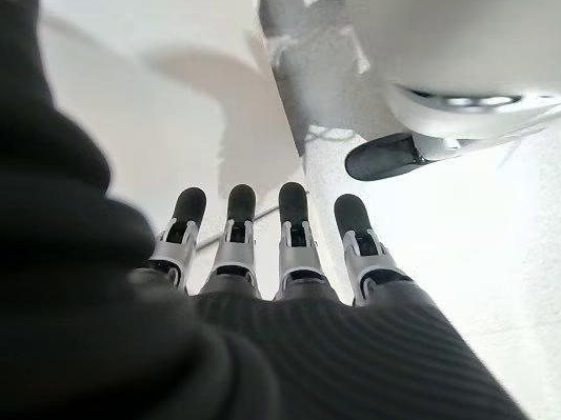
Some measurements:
(1) Is the spot at (542,376) nearer to the point the photo was taken from than the spot at (280,174)? Return JSON.
Solution: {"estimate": false}
(2) Estimate depth: the spot at (483,198). In inches, please. Return JSON.
Solution: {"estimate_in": 19.8}
(3) What distance is the spot at (453,255) from the camera at in inches? Return JSON.
Solution: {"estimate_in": 20.8}
(4) quick q: the spot at (408,161) under 30 in from the cam? Return JSON.
Solution: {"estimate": true}
(5) The spot at (481,243) — depth in inches? Return JSON.
Solution: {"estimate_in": 20.3}
(6) How far does the camera sit from the spot at (547,140) in inches? Return JSON.
Solution: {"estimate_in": 18.6}
(7) If you measured straight from the spot at (542,376) to the spot at (280,174) with a ruler, what would you get in inches? Return JSON.
Solution: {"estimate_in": 19.9}
